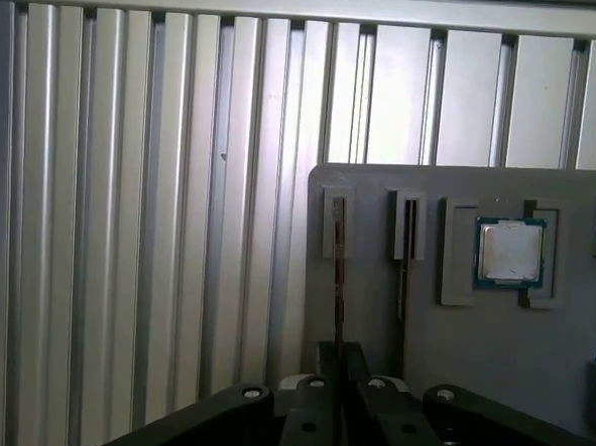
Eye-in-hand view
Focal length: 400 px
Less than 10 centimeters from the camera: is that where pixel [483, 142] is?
No.
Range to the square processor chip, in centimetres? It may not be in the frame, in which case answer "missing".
20.3 centimeters.
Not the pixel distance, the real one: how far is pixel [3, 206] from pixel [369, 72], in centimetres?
22.7 centimeters.
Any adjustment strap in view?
No.
